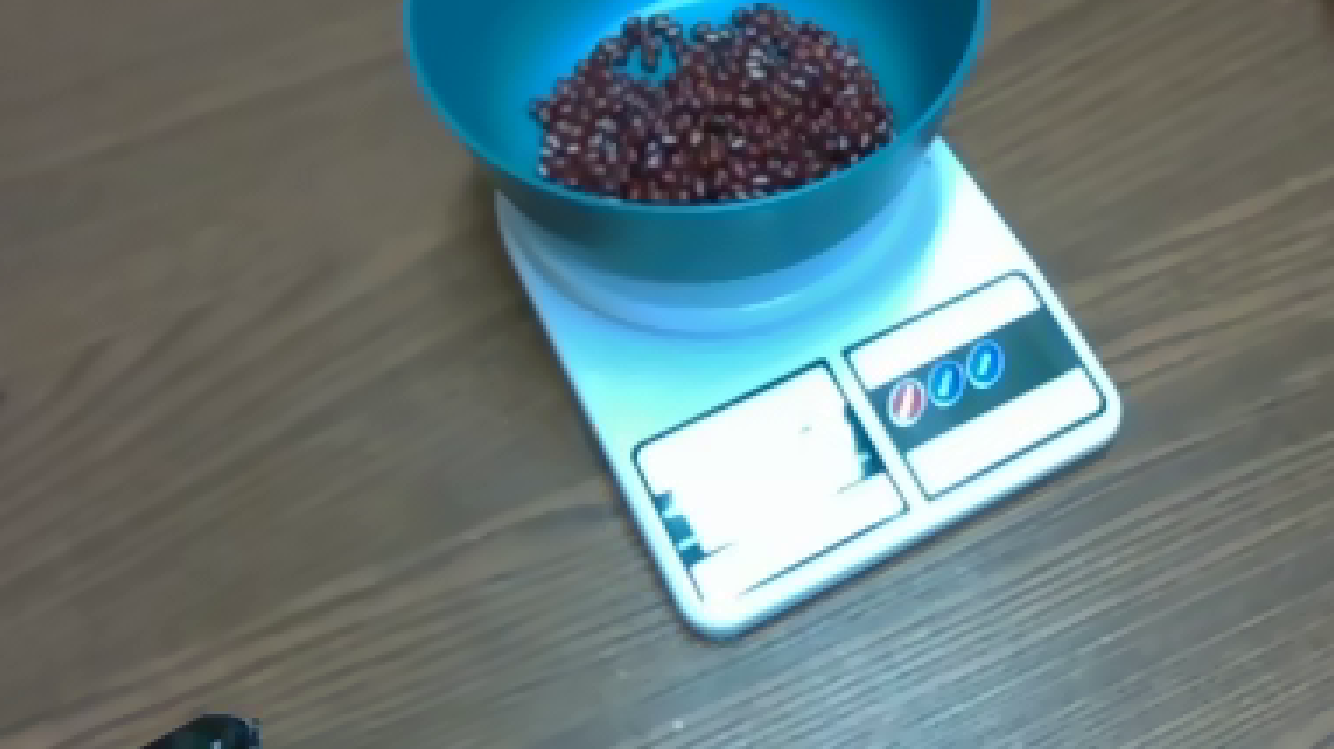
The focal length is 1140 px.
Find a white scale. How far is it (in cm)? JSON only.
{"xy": [828, 400], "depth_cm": 35.5}
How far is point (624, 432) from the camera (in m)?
0.349
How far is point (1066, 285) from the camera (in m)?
0.401
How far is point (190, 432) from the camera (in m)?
0.374
